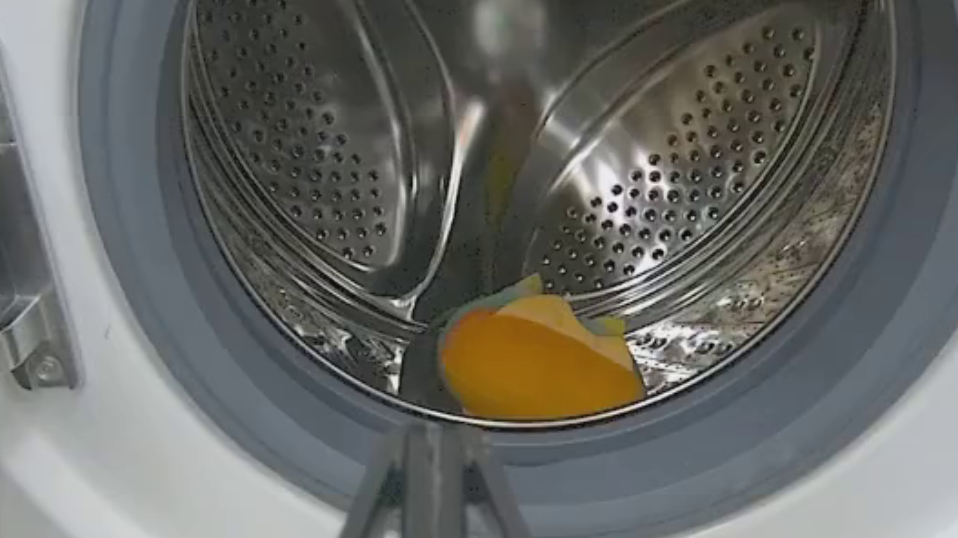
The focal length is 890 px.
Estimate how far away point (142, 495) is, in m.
0.401
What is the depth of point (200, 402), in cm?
37.3
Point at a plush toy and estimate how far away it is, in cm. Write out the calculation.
Location: (538, 362)
Endpoints: (442, 381), (621, 328)
Apparent size = √((621 - 442)² + (381 - 328)²) = 187 px
Physical size ≈ 12.7 cm
Depth = focal length · physical size / apparent size = 890 · 12.7 / 187 = 60.4 cm
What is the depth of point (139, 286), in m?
0.347
